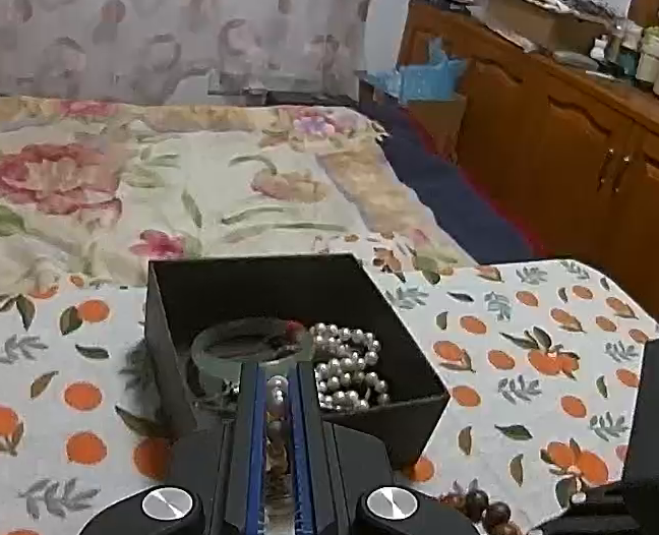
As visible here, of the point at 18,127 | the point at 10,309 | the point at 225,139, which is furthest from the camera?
the point at 225,139

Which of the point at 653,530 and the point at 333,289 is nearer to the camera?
the point at 653,530

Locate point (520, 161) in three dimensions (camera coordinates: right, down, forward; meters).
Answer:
(0.594, -0.321, 1.861)

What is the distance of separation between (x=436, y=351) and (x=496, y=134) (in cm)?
166.2

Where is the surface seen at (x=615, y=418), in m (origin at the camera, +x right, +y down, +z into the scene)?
(0.201, 0.107, 0.398)

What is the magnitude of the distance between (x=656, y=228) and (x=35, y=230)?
139.8cm

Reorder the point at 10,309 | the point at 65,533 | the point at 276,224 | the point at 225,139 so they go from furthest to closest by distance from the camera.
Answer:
the point at 225,139, the point at 276,224, the point at 10,309, the point at 65,533

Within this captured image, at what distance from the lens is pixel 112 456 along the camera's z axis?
0.960ft

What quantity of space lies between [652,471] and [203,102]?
86.63 inches

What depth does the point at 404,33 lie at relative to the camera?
7.804 feet

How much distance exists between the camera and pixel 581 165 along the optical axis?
164.9 centimetres

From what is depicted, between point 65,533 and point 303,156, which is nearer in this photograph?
point 65,533

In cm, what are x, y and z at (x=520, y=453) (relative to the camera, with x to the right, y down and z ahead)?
(11.6, 11.3, 35.6)

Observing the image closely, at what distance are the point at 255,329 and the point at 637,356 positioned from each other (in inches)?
12.24

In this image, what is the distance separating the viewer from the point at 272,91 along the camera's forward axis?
222.9cm

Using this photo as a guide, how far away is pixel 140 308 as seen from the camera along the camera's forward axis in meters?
0.39

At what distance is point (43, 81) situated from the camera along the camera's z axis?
1885mm

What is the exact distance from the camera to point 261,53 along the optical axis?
2151 millimetres

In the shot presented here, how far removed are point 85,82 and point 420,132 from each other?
1170 millimetres

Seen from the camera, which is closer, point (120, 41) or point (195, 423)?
point (195, 423)

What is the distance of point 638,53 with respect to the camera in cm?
176.7

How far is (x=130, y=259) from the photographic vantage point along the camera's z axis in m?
0.89

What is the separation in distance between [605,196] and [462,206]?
1.861 feet
